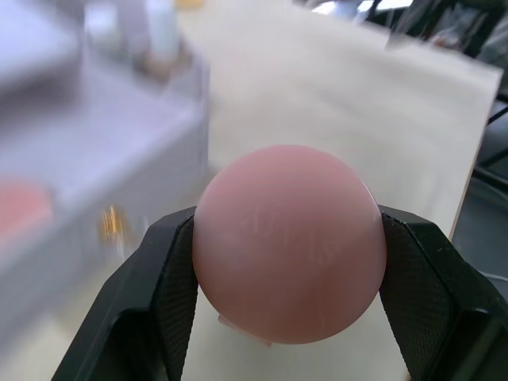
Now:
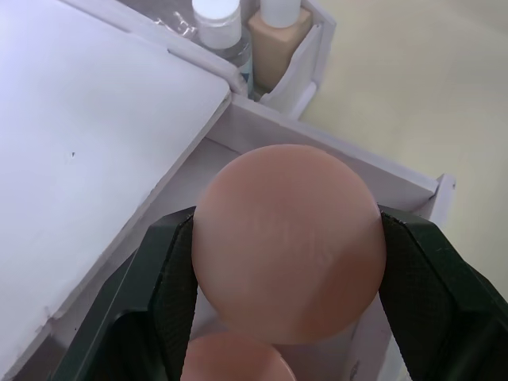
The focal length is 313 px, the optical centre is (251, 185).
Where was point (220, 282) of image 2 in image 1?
moved
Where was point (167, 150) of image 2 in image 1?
[18, 66]
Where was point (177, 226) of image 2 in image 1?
on the gripper
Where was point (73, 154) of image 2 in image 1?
out of view
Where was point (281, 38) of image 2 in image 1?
[163, 67]
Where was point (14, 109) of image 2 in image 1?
out of view
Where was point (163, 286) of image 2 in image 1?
on the gripper
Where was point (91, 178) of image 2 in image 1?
out of view
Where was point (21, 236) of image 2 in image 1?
out of view
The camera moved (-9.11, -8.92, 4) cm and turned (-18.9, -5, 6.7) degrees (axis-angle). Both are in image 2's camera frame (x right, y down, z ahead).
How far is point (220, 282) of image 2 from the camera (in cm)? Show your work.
In image 1: it moved, so can't triangulate
Depth by eye ≈ 7.8 cm
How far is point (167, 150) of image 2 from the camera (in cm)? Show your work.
In image 1: (18, 66)
Lens distortion: small
With the camera's turn undone = (18, 66) rotated by (18.9, 5, -6.7) degrees = (1, -27)
Disparity in y = -27 − 150 = -177 px
Pixels from centre = -27 − 185 = -212 px
Depth = (focal length × move down − pixels from centre × move ahead) ÷ disparity = (313 × (-8.92) − (-212) × 4) ÷ (-177) = (-2791.96 − (-848)) ÷ (-177) = -1943.96 ÷ (-177) = 11.0 cm
